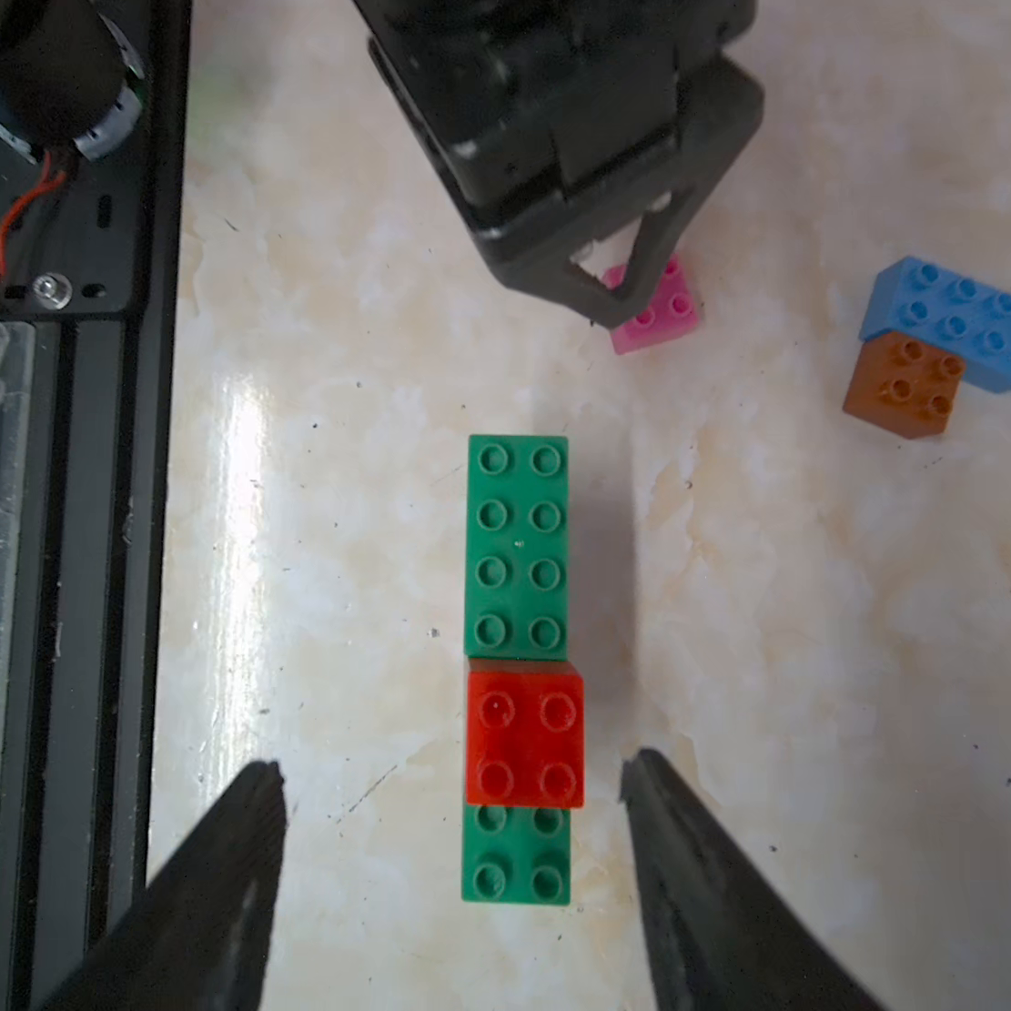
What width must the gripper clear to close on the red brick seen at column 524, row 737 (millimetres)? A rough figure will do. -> 31
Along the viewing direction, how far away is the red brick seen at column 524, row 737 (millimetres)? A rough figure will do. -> 162
